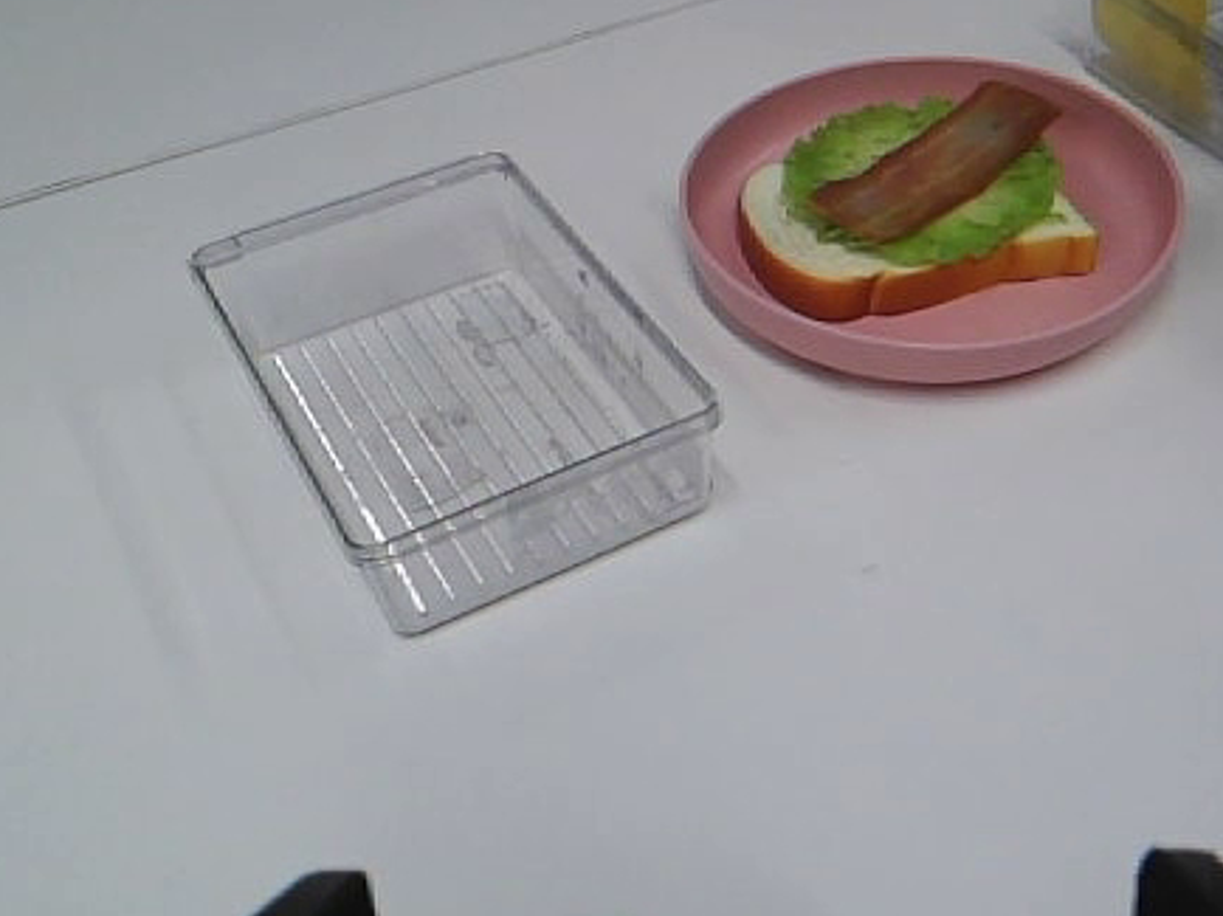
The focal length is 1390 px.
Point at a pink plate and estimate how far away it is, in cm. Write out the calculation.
Location: (1015, 328)
Endpoints: (686, 221), (1179, 221)
Size in pixels = 1179 - 686 = 493 px
True size ≈ 20.5 cm
Distance from the camera = focal length · true size / size in pixels = 1390 · 20.5 / 493 = 57.8 cm
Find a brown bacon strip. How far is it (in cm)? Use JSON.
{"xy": [984, 133], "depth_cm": 59.8}
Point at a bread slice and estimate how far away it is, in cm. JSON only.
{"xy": [827, 280], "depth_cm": 55.7}
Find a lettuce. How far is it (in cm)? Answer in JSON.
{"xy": [846, 145], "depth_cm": 61.1}
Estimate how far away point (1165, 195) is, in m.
0.583
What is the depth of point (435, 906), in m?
0.403
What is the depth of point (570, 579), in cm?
48.6
